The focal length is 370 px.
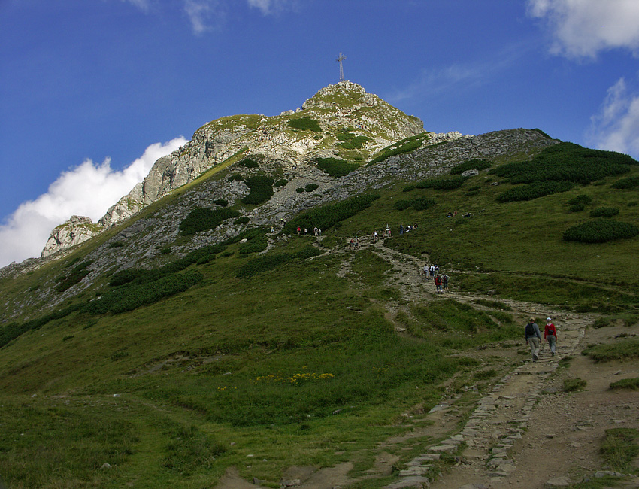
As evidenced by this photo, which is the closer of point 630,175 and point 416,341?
point 416,341

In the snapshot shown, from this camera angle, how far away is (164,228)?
73938mm

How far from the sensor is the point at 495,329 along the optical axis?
21.6 metres

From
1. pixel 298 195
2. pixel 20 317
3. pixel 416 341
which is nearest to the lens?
pixel 416 341

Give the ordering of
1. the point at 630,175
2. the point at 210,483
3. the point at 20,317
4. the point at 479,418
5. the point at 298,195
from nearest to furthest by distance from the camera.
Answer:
the point at 210,483 → the point at 479,418 → the point at 630,175 → the point at 20,317 → the point at 298,195

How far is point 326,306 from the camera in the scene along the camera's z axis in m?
30.4

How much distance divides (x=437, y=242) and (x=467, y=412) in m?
31.0

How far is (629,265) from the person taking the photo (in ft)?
85.5

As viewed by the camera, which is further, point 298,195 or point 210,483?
point 298,195

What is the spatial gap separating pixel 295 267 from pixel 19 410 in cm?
3032

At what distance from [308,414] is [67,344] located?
1324 inches

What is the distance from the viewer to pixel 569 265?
2817 centimetres

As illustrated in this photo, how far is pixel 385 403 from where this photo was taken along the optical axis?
48.3 feet

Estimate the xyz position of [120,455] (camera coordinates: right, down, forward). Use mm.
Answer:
(-5884, 6240, 11086)

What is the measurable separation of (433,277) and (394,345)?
1375cm

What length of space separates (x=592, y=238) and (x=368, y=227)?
27.1 m

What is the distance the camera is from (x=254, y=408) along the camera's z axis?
53.2 feet

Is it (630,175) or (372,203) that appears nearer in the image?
(630,175)

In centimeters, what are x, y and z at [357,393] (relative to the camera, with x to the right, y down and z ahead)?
(165, 645, 1628)

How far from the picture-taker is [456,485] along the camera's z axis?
729 cm

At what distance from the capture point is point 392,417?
501 inches

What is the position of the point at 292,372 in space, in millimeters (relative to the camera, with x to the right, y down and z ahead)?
(-1490, 6960, 20344)

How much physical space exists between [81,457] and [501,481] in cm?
1084
